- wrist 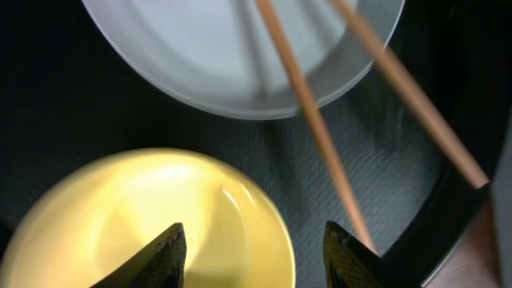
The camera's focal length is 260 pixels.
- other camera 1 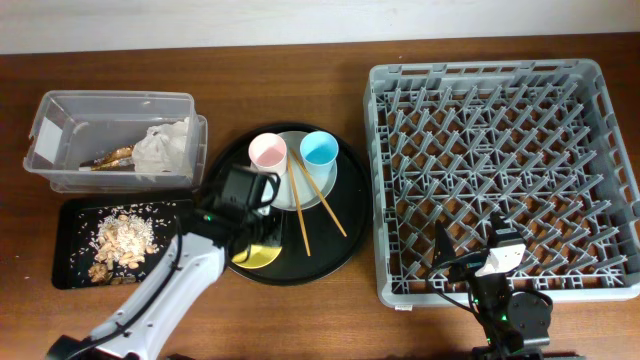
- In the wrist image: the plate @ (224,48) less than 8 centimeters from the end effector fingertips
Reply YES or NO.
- NO
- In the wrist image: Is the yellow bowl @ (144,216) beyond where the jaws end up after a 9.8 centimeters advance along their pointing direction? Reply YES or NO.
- NO
